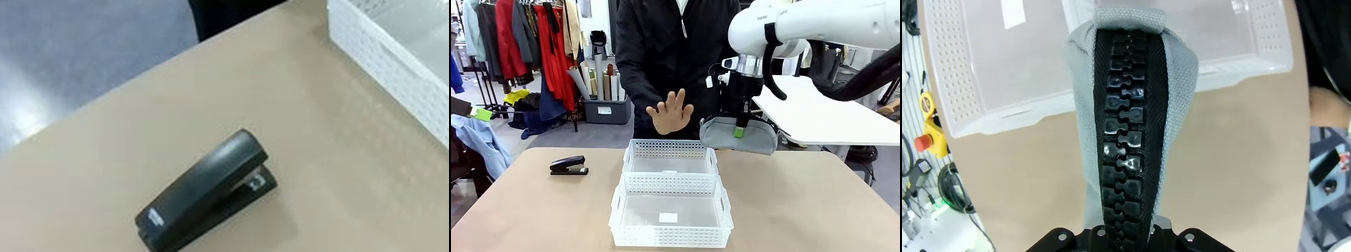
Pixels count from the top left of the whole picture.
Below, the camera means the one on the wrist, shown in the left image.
Longest visible extent of the stapler located at (x=205, y=193)? Tell me briefly.
Estimated 11.5 centimetres.
Estimate how far from the lens the stapler located at (x=205, y=193) is. Tell me briefly.
The depth is 47.5 centimetres.
